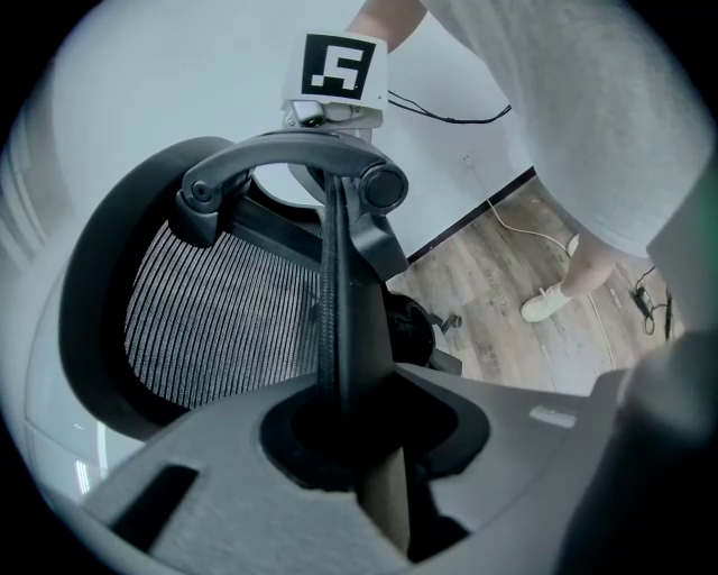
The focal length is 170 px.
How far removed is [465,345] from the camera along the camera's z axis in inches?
32.24

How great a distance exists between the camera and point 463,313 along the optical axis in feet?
2.87

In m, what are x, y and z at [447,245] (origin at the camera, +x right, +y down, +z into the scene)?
(0.586, -0.280, 1.065)

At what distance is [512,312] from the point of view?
674mm

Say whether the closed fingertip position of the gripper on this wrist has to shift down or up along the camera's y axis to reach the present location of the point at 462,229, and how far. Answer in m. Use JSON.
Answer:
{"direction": "up", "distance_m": 0.429}

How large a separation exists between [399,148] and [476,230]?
0.68 m

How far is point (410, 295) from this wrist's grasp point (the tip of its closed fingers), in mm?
1159

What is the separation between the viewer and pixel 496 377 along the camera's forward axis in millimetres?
642

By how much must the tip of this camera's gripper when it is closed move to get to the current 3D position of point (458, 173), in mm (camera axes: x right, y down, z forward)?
(477, -617, 574)

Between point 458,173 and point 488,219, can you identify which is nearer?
point 458,173

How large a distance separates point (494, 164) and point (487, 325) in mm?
844

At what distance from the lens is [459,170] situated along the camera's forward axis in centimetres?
66.9

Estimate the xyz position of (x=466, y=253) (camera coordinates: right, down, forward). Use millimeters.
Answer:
(655, -207, 947)

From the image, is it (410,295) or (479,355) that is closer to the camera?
(479,355)

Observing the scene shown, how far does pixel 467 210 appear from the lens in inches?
33.84

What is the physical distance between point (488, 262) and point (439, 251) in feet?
1.15

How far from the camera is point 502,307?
2.363 ft

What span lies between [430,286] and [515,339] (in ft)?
1.97

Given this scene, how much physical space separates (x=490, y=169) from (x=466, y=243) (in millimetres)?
460

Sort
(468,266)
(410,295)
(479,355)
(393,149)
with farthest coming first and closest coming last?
(410,295)
(468,266)
(479,355)
(393,149)

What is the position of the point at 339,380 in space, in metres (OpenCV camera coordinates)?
(-0.010, 0.045, 0.075)

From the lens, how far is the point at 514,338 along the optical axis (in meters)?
0.64

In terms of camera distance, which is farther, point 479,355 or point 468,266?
point 468,266

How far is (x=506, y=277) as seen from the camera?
28.79 inches

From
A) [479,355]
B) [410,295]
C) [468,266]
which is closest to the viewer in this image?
[479,355]

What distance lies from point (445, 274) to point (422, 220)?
1.238 ft
